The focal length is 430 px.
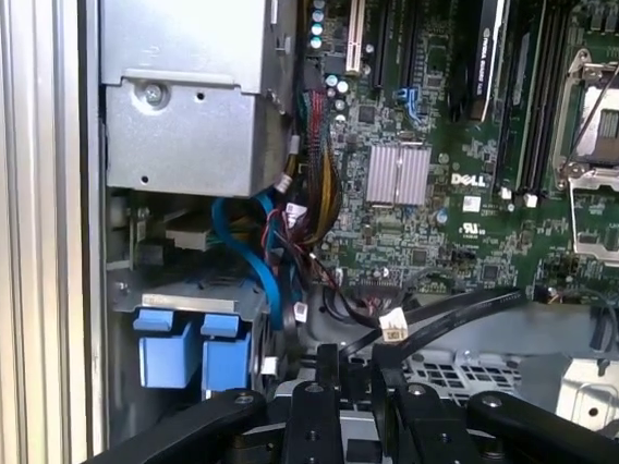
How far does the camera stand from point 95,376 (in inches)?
7.87

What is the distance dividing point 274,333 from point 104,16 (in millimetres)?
185

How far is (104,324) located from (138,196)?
0.062 m

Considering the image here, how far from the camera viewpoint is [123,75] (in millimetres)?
176

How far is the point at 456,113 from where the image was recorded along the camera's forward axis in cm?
27.1

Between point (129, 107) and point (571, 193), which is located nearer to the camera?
point (129, 107)

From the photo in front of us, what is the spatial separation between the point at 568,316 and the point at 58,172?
0.377 metres

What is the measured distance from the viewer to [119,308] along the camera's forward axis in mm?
207

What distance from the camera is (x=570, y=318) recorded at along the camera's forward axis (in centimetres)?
35.3

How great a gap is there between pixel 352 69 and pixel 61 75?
7.31 inches

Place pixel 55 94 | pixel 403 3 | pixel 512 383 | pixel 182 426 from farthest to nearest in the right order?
pixel 512 383, pixel 403 3, pixel 55 94, pixel 182 426

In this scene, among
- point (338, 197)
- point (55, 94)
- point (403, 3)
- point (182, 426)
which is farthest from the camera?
point (403, 3)

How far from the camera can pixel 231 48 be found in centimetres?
17.3

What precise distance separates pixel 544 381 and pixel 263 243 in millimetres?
212

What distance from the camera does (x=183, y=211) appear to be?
0.840ft

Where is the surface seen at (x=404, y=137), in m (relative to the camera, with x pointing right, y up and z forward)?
(0.071, 0.070, 0.316)

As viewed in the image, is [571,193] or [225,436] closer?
[225,436]

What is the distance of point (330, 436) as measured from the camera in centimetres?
9.2

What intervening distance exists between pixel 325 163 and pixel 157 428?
0.178 m

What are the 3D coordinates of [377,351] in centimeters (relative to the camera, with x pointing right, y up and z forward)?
(2.4, -4.2, 15.2)

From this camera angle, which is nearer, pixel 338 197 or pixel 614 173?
pixel 338 197

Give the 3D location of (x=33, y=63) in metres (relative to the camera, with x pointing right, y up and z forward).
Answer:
(-0.109, 0.066, 0.171)

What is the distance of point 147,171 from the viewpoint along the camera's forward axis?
18.5 centimetres
